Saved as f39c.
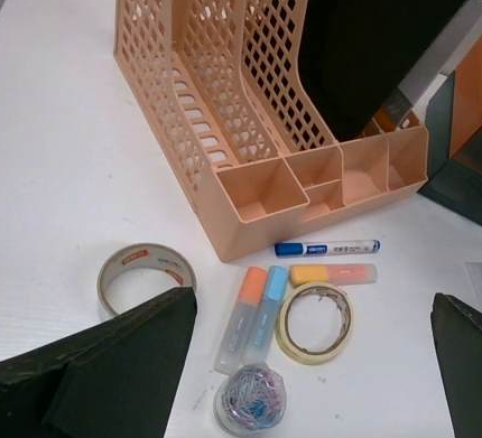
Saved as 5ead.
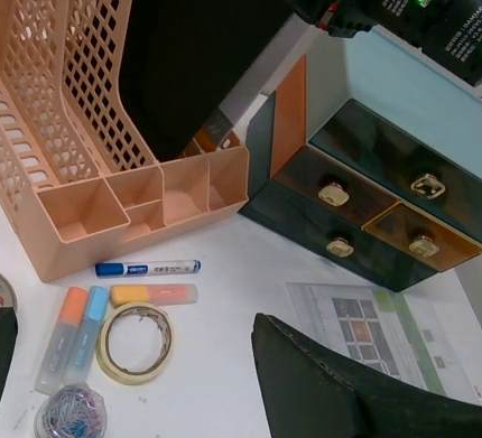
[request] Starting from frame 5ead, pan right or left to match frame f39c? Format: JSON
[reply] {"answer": "left"}
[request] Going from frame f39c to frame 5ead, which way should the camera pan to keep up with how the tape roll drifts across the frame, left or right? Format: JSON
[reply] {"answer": "left"}
